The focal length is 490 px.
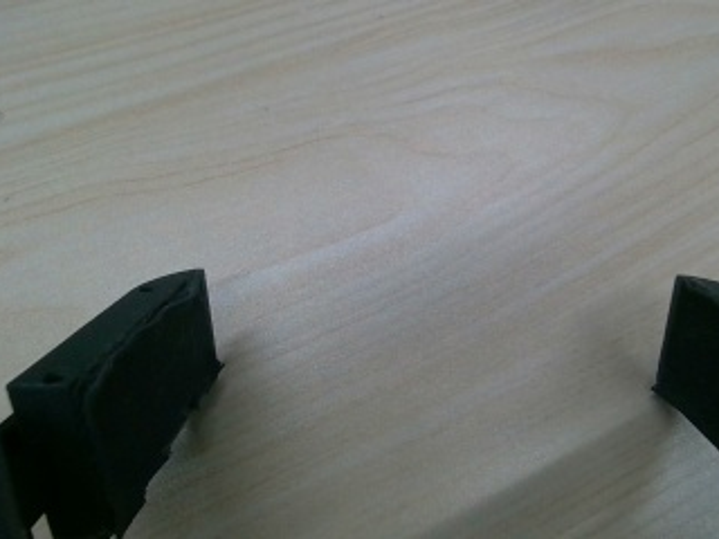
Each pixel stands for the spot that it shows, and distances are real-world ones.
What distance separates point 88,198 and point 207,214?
0.098 ft

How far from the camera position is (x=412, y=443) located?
94 mm

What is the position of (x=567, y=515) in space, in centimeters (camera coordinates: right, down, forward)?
(3.8, 4.5, 8.6)

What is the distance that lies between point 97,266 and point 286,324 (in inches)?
1.81

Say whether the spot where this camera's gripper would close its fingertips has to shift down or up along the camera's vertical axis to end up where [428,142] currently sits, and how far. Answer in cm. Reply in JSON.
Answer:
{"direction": "up", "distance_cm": 4.0}

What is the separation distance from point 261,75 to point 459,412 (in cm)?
10.3

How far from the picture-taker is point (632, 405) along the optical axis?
0.094 meters

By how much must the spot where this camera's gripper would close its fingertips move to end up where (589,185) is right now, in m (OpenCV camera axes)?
(0.039, -0.028, 0.003)

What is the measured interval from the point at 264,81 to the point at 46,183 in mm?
60

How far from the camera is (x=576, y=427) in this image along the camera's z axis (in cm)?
9.3

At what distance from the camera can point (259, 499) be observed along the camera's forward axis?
0.299 ft

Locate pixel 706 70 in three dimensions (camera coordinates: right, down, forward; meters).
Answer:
(0.098, -0.056, 0.130)

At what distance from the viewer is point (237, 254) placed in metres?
0.113

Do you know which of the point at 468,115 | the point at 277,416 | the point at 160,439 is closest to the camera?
the point at 160,439

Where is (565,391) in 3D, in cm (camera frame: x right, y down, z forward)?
(4.1, 2.5, 9.5)

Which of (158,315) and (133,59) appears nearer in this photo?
(158,315)

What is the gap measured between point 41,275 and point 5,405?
29 mm

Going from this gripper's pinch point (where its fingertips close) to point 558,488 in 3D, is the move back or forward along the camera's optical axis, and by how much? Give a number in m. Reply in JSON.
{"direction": "back", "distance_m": 0.024}

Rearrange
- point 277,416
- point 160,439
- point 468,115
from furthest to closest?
point 468,115
point 277,416
point 160,439

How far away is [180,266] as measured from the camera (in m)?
0.113

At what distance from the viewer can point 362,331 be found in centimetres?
10.4

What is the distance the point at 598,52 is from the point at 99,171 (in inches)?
5.43

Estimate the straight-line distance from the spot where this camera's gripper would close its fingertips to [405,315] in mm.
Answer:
11

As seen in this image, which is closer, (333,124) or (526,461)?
(526,461)

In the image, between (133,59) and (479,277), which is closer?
(479,277)

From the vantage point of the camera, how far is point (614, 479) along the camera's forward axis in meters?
0.088

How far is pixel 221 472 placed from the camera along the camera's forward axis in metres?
0.094
